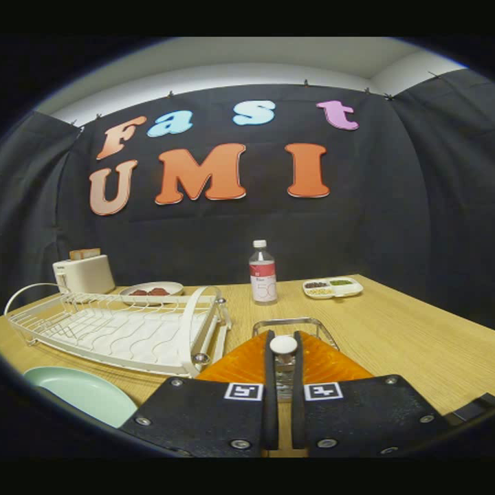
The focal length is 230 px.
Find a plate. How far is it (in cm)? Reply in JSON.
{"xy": [331, 291], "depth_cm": 56.8}
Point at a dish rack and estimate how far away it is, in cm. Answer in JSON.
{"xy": [144, 334], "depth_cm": 32.9}
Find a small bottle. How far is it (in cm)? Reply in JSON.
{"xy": [263, 280], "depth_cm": 50.8}
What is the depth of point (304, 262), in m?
0.782
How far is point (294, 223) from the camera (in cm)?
76.8
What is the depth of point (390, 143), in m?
0.754
